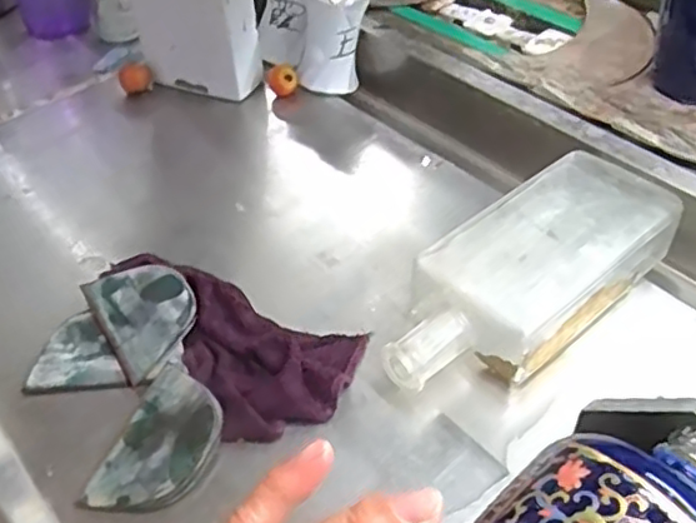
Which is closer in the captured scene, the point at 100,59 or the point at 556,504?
the point at 556,504

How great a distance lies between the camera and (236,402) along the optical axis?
0.417 meters

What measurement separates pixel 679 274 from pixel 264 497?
0.377 m

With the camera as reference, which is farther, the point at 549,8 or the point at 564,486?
the point at 549,8

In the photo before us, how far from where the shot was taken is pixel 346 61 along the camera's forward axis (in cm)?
67.9

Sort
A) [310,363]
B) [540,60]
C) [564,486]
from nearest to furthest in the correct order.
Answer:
1. [564,486]
2. [310,363]
3. [540,60]

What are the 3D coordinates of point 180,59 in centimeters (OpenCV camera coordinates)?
(-15.6, -18.7, 67.5)

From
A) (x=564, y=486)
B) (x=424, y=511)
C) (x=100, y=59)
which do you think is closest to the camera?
(x=424, y=511)

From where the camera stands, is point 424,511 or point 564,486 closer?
point 424,511

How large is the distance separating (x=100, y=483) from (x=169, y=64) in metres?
0.425

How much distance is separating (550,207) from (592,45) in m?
0.263

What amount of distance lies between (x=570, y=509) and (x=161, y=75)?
0.587m

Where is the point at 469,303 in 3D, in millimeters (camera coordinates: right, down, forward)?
(71, 25, 426)

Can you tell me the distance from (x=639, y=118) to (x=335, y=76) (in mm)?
270

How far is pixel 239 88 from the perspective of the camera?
26.36 inches

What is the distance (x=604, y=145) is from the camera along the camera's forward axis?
0.548 meters

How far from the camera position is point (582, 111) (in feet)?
1.915

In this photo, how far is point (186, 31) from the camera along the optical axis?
651 mm

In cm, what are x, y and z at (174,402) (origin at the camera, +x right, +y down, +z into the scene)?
(-9.9, 8.1, 41.6)

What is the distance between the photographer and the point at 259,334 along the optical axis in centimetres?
44.4

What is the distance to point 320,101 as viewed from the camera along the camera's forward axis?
26.58 inches

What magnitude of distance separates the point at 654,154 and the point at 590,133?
0.050 metres

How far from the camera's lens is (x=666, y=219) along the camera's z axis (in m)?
0.473
